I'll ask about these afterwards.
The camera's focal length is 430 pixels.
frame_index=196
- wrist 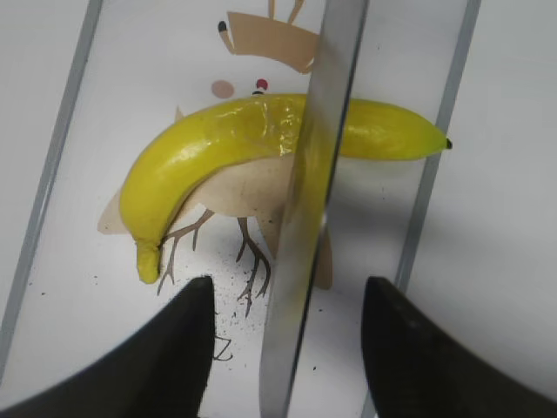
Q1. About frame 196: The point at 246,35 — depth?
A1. 248 mm

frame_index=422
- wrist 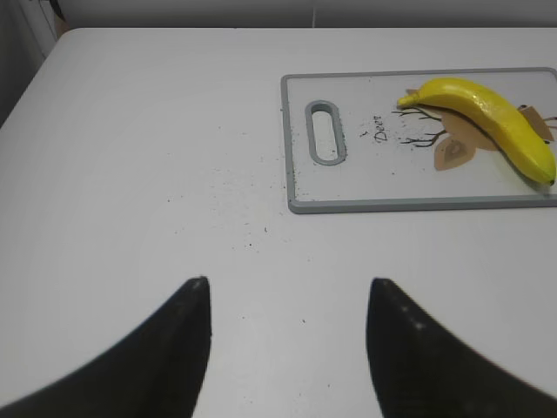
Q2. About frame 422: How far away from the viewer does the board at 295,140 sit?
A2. 489 mm

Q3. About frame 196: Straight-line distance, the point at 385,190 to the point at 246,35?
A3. 121 mm

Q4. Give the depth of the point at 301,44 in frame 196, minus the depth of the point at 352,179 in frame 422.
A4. -201 mm

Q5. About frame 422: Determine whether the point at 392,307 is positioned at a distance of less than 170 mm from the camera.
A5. yes

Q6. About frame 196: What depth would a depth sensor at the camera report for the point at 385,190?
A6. 254 mm

